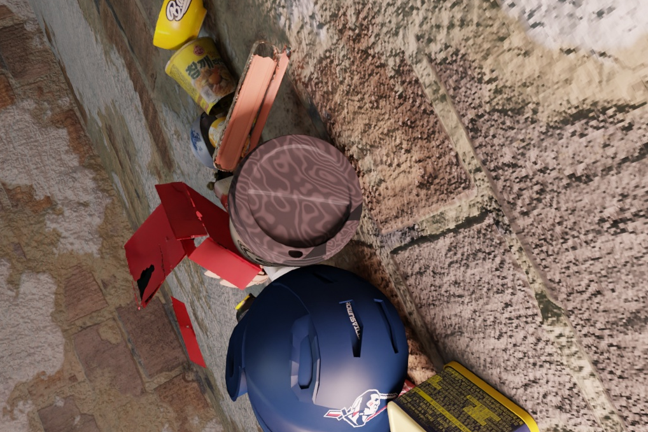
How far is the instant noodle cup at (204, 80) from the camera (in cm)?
100.0
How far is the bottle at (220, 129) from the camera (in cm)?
102.7
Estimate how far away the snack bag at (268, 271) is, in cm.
105.8
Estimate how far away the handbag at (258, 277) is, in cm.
124.4
